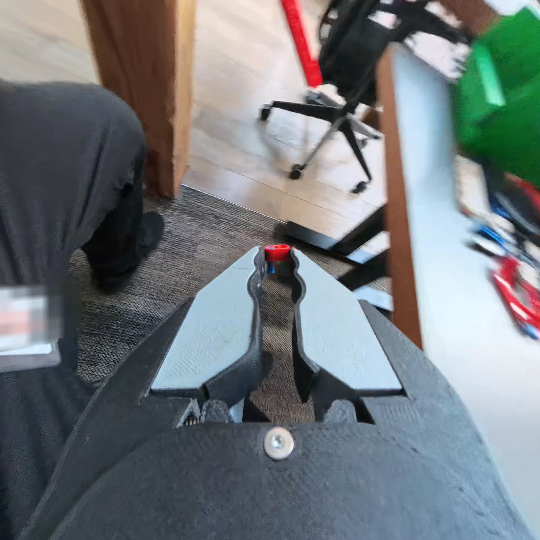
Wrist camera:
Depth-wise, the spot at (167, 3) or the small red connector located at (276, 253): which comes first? small red connector located at (276, 253)
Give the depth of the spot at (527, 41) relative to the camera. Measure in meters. 0.355
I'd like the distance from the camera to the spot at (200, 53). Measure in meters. 1.342
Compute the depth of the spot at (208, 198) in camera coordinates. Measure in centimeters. 99.7
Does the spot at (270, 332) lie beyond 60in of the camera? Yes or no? No.
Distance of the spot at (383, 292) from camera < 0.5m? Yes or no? No.
